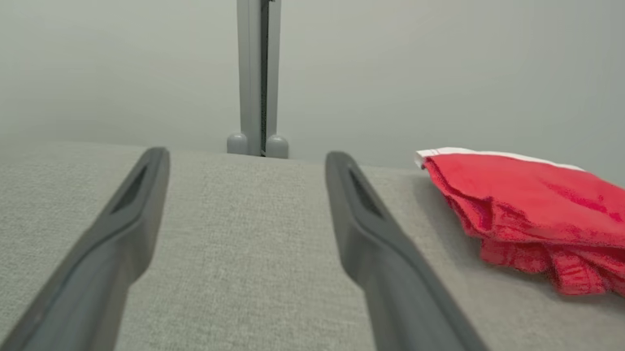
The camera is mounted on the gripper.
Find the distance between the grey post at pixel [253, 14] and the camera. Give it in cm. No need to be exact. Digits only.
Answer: 57
